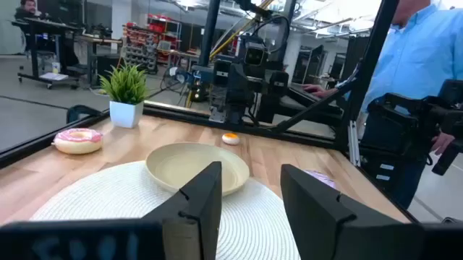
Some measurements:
Tell me the x, y and z of the white donut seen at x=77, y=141 as seen from the camera, in metres, with x right, y forward, z up. [-0.284, 0.423, -0.017]
